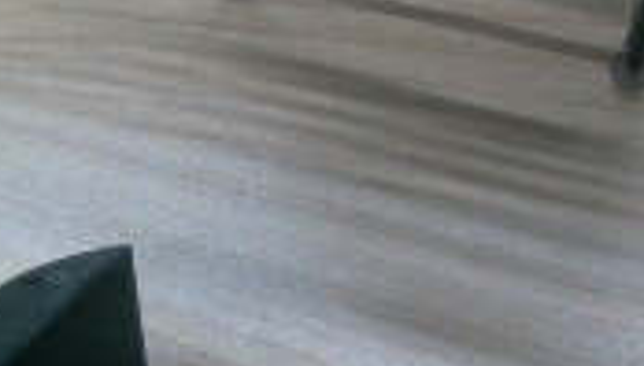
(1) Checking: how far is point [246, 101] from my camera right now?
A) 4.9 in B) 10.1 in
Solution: A
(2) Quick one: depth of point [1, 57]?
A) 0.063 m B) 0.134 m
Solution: B
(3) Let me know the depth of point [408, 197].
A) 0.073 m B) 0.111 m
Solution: B
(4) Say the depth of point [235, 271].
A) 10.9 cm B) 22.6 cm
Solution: A
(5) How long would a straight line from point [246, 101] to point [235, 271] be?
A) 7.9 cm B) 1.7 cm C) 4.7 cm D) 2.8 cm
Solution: D
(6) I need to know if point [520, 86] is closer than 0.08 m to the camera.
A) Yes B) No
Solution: B
